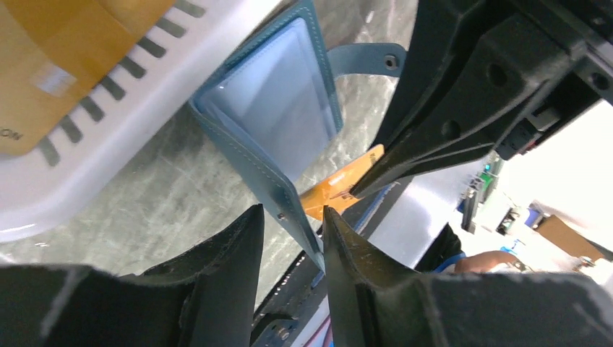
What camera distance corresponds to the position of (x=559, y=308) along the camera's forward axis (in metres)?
0.031

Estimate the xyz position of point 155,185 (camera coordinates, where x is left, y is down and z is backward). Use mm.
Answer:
(76, 5, -158)

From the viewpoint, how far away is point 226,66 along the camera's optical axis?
0.489 feet

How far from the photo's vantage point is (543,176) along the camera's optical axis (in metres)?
1.761

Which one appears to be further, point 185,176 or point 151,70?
point 185,176

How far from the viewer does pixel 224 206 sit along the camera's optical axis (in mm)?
200

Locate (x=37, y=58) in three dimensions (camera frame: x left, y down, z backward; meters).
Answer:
(0.075, -0.033, -0.086)

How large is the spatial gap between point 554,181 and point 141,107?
218.3 cm

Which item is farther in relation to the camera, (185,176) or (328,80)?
(328,80)

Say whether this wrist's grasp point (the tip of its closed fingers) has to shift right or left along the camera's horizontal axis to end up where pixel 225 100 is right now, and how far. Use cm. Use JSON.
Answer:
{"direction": "left", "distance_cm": 3.4}

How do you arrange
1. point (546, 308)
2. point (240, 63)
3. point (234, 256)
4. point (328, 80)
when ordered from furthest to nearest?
point (328, 80)
point (240, 63)
point (234, 256)
point (546, 308)

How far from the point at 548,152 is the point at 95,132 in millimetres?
1946

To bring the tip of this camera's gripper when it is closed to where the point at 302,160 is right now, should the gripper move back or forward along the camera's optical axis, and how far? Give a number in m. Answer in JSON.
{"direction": "forward", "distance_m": 0.079}

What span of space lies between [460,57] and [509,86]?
0.026m

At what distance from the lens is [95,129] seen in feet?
0.319

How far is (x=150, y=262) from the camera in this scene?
7.09 inches

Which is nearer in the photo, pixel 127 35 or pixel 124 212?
pixel 127 35

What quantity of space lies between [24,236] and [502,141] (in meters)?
0.195

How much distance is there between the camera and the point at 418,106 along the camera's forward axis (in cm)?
13.5

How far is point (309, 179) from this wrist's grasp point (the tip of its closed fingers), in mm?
107

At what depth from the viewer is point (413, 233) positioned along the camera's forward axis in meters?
0.589

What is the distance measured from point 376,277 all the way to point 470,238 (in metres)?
1.253

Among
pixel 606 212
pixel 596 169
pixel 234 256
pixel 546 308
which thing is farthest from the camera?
pixel 606 212

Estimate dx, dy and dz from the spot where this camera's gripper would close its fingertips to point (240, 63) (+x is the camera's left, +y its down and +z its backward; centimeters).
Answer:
(2.6, -7.2, -0.3)

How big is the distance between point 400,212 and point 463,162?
11.64 inches

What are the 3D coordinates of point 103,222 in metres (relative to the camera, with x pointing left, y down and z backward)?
(0.097, 0.022, -0.148)

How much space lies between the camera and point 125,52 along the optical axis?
10.5 cm
